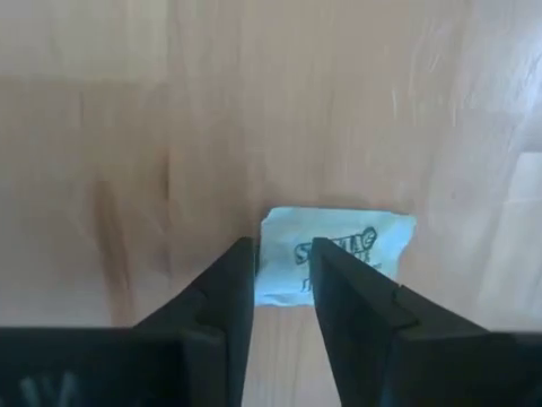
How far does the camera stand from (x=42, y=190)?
79mm

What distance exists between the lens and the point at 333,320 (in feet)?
0.277

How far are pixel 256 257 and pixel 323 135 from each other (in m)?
0.041

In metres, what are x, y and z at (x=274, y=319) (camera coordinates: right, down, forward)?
(0.001, 0.038, 0.120)

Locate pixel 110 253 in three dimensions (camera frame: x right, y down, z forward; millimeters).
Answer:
(-41, 13, 90)

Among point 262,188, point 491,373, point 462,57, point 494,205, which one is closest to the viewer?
point 491,373

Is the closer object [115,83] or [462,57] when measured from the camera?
[115,83]

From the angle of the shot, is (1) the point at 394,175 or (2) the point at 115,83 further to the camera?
(1) the point at 394,175

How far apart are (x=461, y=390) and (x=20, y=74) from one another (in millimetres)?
92

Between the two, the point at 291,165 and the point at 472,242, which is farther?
the point at 472,242

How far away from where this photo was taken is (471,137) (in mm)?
138

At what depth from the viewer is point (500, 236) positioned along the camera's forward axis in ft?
0.543

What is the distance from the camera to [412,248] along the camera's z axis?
0.141 m

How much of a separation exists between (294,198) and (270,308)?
3.6cm

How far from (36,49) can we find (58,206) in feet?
0.111

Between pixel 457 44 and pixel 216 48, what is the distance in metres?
0.082

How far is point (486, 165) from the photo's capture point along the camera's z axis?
147 millimetres

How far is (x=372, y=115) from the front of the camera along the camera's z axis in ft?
0.377

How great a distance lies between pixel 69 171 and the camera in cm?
8.0

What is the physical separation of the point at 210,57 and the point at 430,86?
2.94 inches

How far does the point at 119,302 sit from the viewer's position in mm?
95

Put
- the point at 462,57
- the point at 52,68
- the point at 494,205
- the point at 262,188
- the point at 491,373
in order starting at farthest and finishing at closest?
the point at 494,205, the point at 462,57, the point at 262,188, the point at 52,68, the point at 491,373

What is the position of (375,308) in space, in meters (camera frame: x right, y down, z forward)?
(0.018, 0.018, 0.066)
